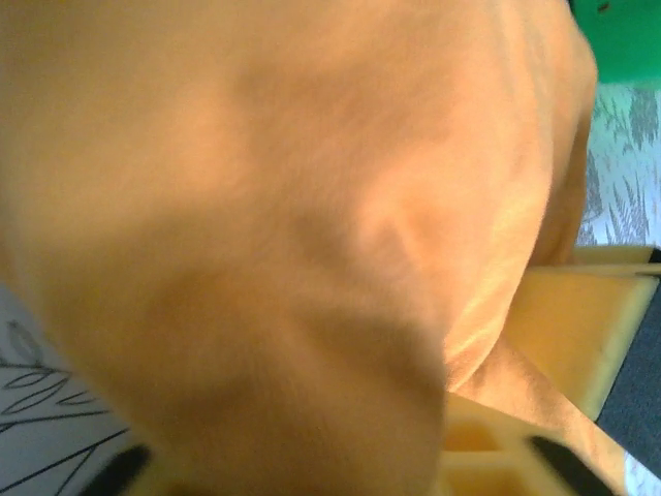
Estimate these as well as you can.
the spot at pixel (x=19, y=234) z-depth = 2.4 inches
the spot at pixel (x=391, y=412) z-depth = 2.5 inches
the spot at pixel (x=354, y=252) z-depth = 2.9 inches
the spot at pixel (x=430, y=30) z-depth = 3.4 inches
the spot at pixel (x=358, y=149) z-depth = 3.1 inches
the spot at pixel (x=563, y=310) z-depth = 4.0 inches
